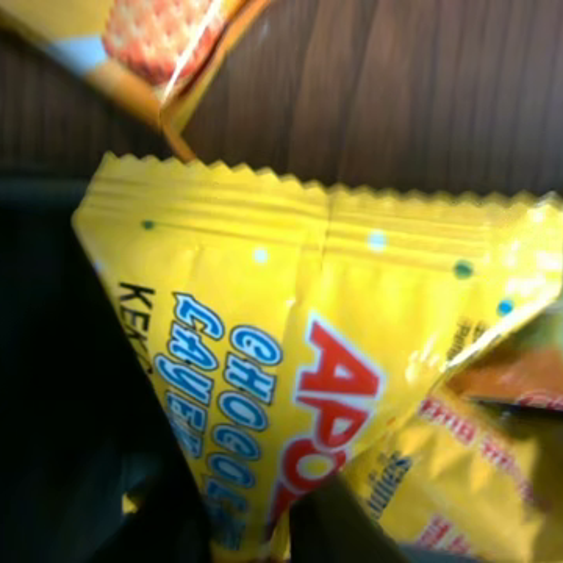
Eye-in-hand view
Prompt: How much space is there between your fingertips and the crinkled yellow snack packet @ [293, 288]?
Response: Looks like 0.048 metres.

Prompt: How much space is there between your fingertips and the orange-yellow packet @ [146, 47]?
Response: Looks like 0.094 metres.

